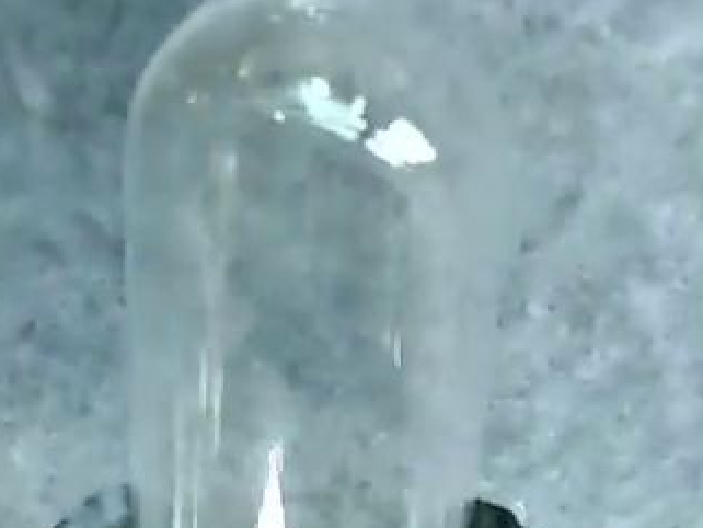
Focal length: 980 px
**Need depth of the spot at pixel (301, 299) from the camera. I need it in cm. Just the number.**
12

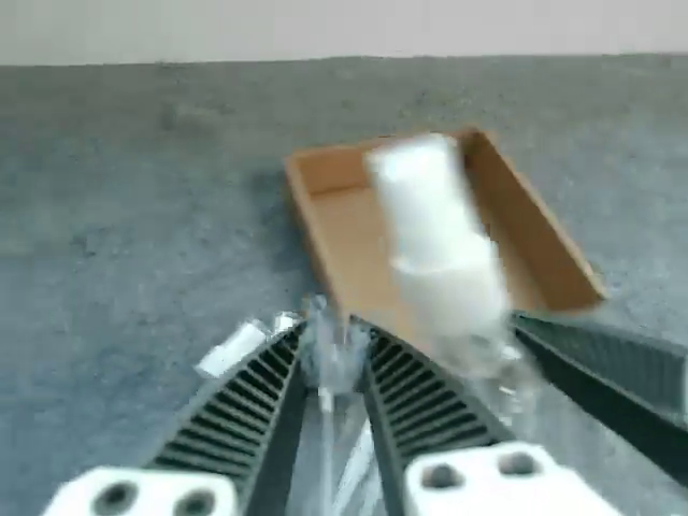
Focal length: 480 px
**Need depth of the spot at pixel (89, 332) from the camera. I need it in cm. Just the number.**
28

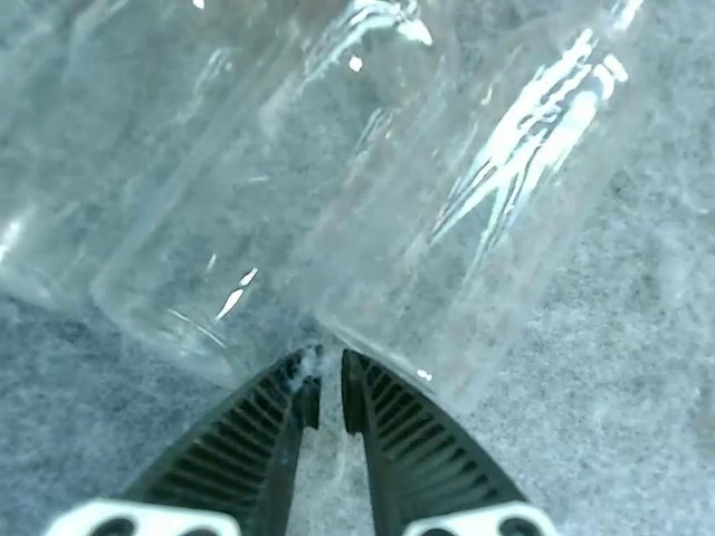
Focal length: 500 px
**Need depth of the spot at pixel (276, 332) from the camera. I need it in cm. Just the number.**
13

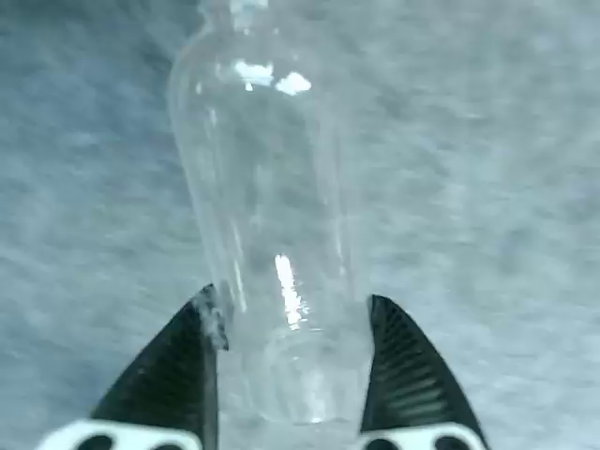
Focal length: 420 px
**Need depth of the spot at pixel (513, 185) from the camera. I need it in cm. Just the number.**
15

